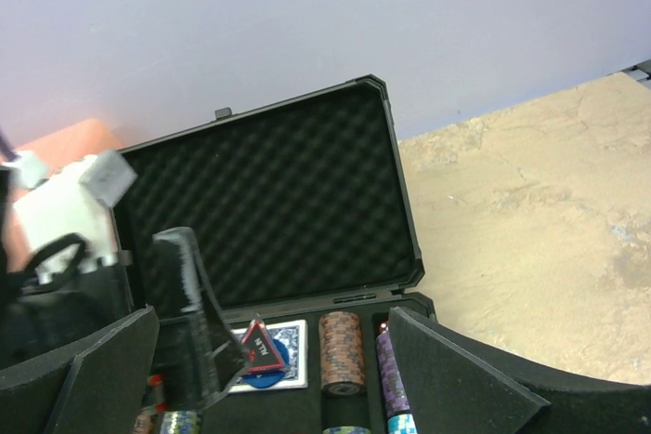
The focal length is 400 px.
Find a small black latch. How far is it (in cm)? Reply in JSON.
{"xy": [224, 112], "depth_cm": 42.8}
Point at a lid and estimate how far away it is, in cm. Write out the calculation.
Location: (279, 178)
Edge pixels: (241, 114), (281, 302)
Apparent size = sqrt((281 - 241)**2 + (302 - 114)**2) = 192 px
Real size ~ 20.7 cm
Depth = focal length * real size / apparent size = 400 * 20.7 / 192 = 43.1 cm
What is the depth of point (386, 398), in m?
0.326
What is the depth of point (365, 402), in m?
0.346
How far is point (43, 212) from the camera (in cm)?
23.6
